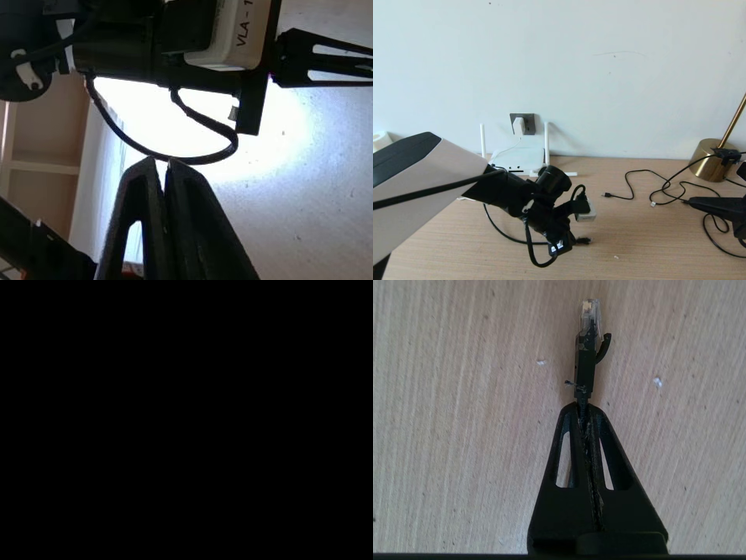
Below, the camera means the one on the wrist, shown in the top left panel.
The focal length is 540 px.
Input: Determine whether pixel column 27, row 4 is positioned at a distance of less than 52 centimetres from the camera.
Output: Yep.
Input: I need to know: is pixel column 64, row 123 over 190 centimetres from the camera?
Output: Yep.
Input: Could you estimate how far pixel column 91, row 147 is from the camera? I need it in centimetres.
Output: 246.2 centimetres.
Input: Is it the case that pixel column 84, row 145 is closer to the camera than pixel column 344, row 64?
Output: Nope.
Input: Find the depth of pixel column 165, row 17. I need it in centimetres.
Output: 36.2 centimetres.
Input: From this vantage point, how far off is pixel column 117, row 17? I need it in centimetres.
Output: 35.8 centimetres.
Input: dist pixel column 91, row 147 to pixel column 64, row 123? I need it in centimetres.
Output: 23.4 centimetres.
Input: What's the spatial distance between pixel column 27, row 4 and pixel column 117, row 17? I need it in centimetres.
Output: 8.3 centimetres.
